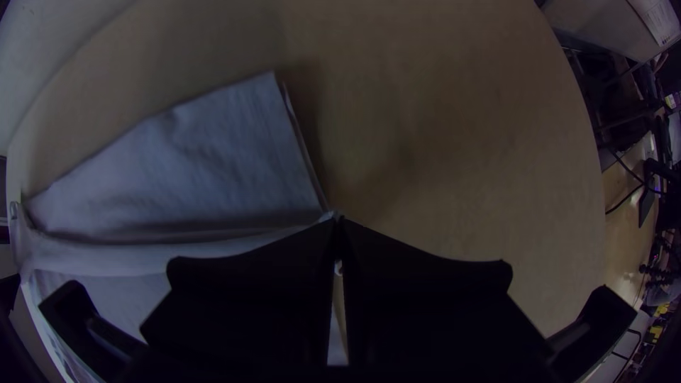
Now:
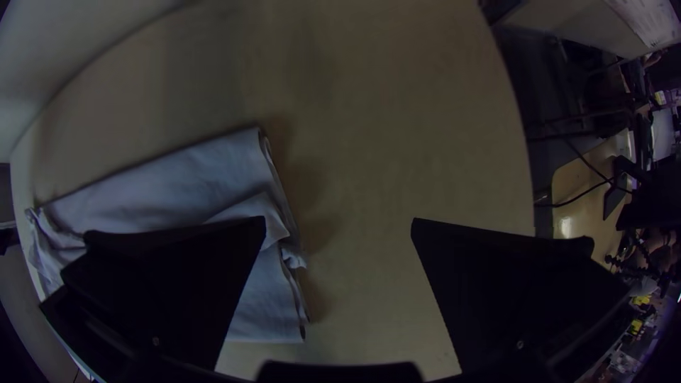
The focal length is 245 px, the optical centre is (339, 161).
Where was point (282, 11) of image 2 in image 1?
out of view
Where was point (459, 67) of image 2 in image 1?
[521, 41]
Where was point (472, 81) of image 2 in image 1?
[536, 57]
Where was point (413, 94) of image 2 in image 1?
[483, 63]
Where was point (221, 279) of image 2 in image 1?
on the gripper
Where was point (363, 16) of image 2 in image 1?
out of view
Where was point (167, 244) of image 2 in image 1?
on the gripper
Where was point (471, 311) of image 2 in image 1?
on the gripper
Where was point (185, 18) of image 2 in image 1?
out of view
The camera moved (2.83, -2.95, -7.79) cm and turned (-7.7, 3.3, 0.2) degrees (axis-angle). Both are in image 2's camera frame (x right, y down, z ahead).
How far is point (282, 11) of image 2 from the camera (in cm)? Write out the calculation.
Same point in image 1: out of view, so can't triangulate
Depth ≈ 21.6 cm
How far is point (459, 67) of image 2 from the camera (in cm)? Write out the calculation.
Same point in image 1: (521, 41)
Lens distortion: too large to triangulate
Depth ≈ 22.8 cm
